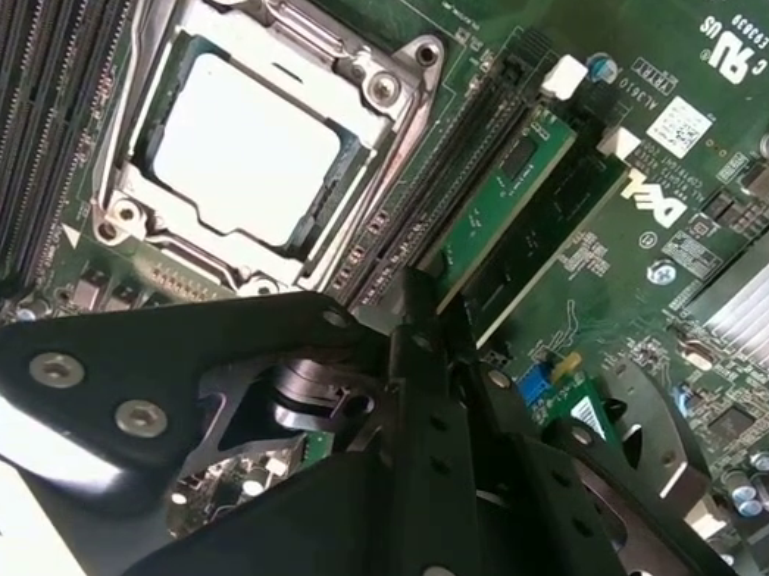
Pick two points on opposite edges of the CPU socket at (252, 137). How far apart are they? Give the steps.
True span ≈ 7.8 cm
Endpoints: (123, 95), (393, 183)
Apparent span = √((393 - 123)² + (183 - 95)²) = 284 px
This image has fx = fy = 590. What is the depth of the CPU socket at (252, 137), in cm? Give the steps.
Depth = focal length × true span / apparent span = 590 × 7.8 / 284 = 16.2 cm
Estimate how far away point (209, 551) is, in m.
0.065
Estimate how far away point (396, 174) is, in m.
0.165
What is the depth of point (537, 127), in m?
0.150
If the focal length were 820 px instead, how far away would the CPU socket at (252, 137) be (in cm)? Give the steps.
Depth = focal length × true span / apparent span = 820 × 7.8 / 284 = 22.5 cm
